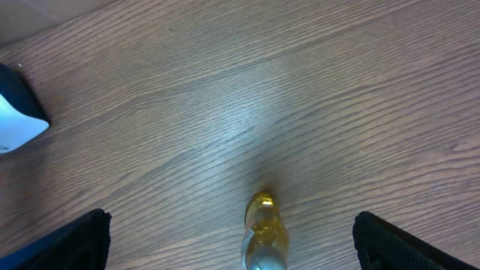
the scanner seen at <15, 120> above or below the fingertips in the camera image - above
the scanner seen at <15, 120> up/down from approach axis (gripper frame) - down by 45 millimeters
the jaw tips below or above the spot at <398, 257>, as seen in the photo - above
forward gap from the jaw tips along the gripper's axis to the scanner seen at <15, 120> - 225 millimeters
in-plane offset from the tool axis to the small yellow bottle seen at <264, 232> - right by 23 millimeters, then down by 94 millimeters
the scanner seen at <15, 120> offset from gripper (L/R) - left by 298 millimeters
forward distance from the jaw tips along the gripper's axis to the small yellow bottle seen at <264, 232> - 84 millimeters
